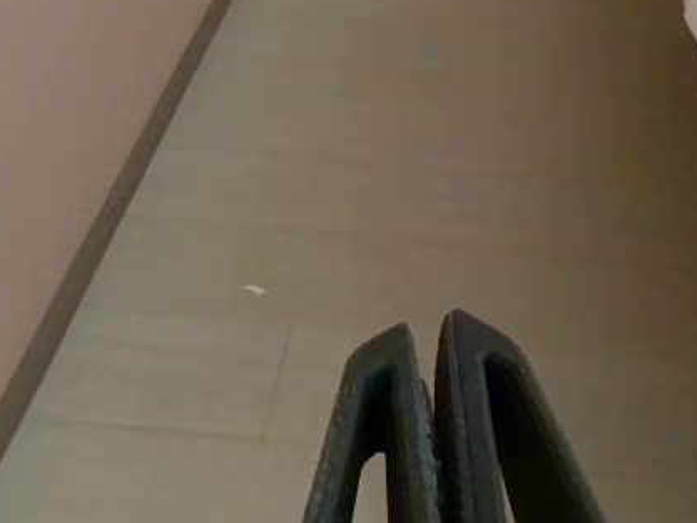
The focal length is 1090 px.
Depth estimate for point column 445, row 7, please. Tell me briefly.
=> The distance between the lens and point column 445, row 7 is 204.1cm.
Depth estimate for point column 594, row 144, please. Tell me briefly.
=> The distance between the lens and point column 594, row 144 is 165.5cm.
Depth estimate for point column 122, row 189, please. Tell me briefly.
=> The distance between the lens and point column 122, row 189 is 146.6cm.
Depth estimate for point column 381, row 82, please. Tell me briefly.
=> The distance between the lens and point column 381, row 82 is 180.3cm.
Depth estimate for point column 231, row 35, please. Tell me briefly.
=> The distance between the lens and point column 231, row 35 is 192.8cm.
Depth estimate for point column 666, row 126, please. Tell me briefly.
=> The distance between the lens and point column 666, row 126 is 170.6cm.
